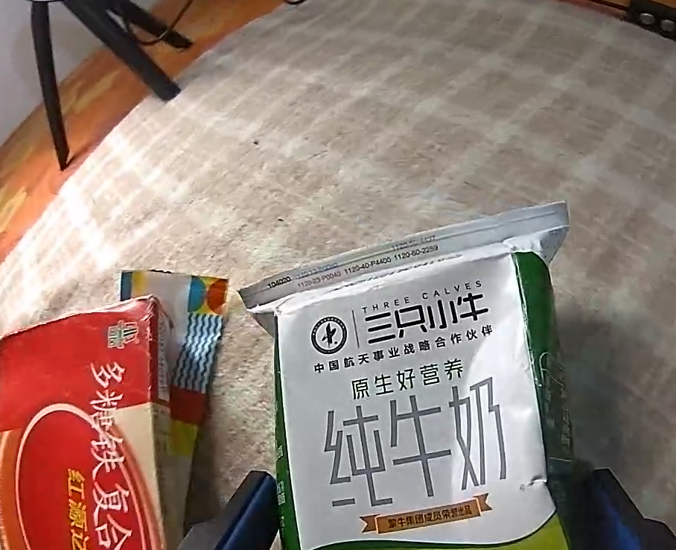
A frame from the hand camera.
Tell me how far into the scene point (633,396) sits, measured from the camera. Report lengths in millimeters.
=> 104
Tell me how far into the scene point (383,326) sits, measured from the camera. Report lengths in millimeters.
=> 103
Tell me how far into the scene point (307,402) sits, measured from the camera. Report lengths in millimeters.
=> 101
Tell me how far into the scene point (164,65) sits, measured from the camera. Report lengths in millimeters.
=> 384
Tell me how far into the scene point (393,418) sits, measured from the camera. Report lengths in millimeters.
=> 92
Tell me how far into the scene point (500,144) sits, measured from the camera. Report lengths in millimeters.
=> 170
